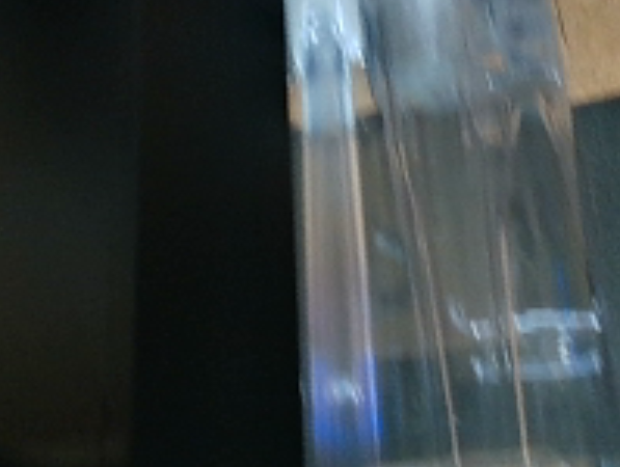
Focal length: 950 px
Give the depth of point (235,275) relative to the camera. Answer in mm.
222mm.

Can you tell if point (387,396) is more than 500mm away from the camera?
No.

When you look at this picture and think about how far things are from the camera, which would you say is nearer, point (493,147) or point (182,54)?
Point (182,54).

